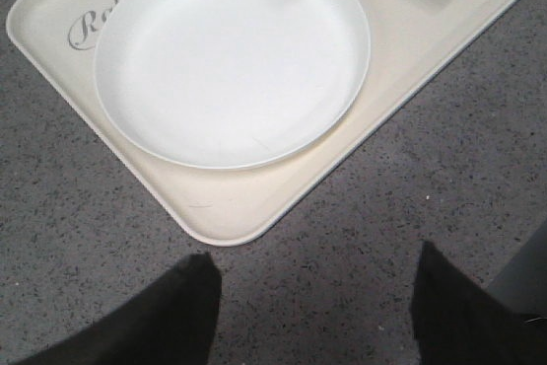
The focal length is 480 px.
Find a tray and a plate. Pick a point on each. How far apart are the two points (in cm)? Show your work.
Tray: pixel (421, 25), depth ~ 34.8 cm
Plate: pixel (229, 64), depth ~ 33.9 cm
Offset in the image plane ~ 14.0 cm
Depth offset = 34.8 - 33.9 = 0.9 cm
Total distance = sqrt(offset in the image plane**2 + depth offset**2) = sqrt(14.0**2 + 0.9**2) = 14.0 cm
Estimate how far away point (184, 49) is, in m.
0.346
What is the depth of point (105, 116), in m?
0.325
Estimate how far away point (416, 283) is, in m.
0.117
